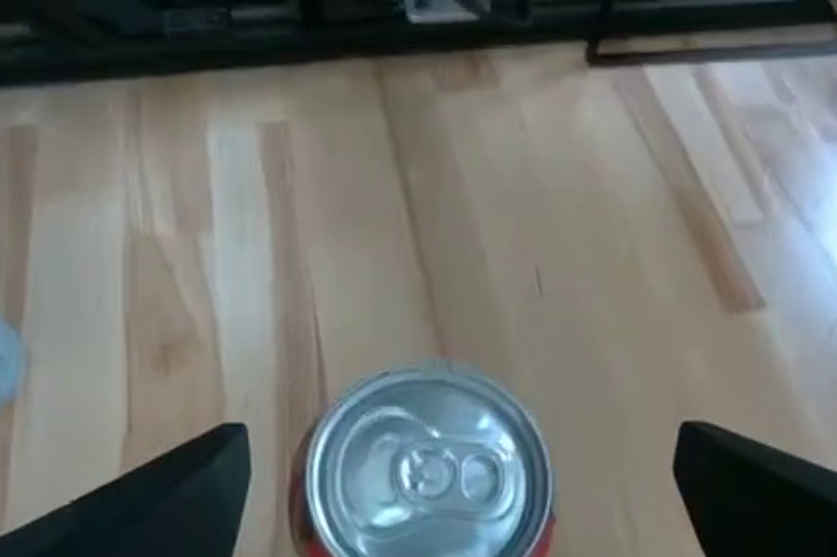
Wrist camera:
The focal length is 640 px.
Before approaching the short red aluminium can, how far must I move horizontally and vertically to be lined up? Answer in centimetres. left by 0.8 and down by 2.3
How far does the TCP still need to travel forward to reach the level of the short red aluminium can? Answer in centimetres. 2.1
